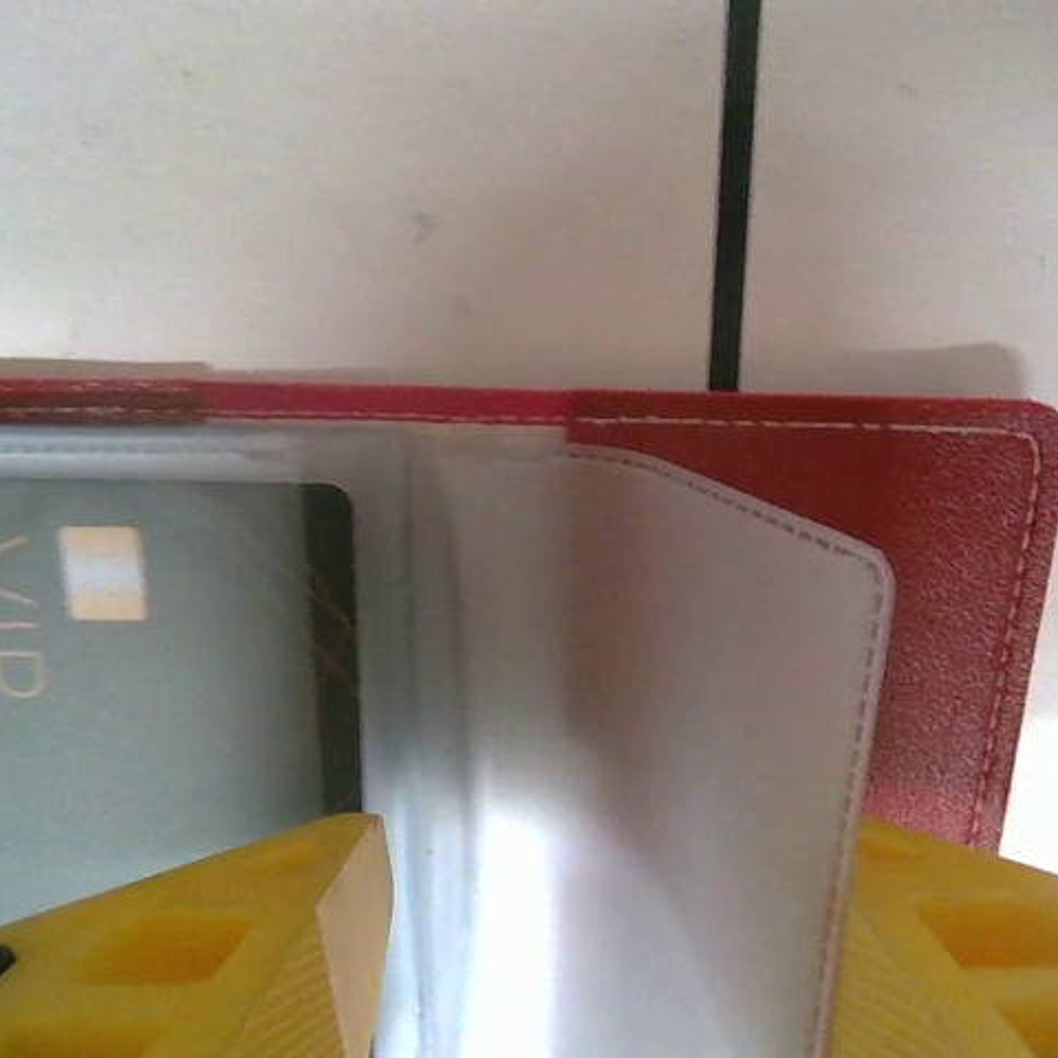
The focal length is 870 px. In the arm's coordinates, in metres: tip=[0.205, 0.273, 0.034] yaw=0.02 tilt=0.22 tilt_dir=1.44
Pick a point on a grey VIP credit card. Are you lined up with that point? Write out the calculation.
Grey VIP credit card: pixel (98, 662)
Where the gripper would land: (574, 785)
Offset right in the image: about -0.056 m
Offset up in the image: about 0.019 m
Image right, in the arm's axes = (cos(yaw), sin(yaw)) = (cos(0.02), sin(0.02)) = (1.000, 0.020)
Image up, in the arm's axes = (-sin(yaw), cos(yaw)) = (-0.020, 1.000)
Move = offset right * image right + offset up * image up = -0.056 * (1.000, 0.020) + 0.019 * (-0.020, 1.000) = (-0.056, 0.018) m
Goal = tip + move = (0.205, 0.273) + (-0.056, 0.018) = (0.149, 0.291) m
Length of the move = sqrt((-0.056)^2 + 0.018^2) = 0.059 m
Lined up (within 0.02 m)? 0.059 >= 0.02, so no
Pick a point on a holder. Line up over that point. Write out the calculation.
Holder: pixel (959, 596)
Where the gripper would land: (574, 785)
Offset right in the image: about 0.047 m
Offset up in the image: about 0.022 m
Image right, in the arm's axes = (cos(yaw), sin(yaw)) = (cos(0.02), sin(0.02)) = (1.000, 0.020)
Image up, in the arm's axes = (-sin(yaw), cos(yaw)) = (-0.020, 1.000)
Move = offset right * image right + offset up * image up = 0.047 * (1.000, 0.020) + 0.022 * (-0.020, 1.000) = (0.047, 0.023) m
Goal = tip + move = (0.205, 0.273) + (0.047, 0.023) = (0.252, 0.296) m
Length of the move = sqrt(0.047^2 + 0.023^2) = 0.052 m
Lined up already (within 0.02 m)? 0.052 >= 0.02, so no
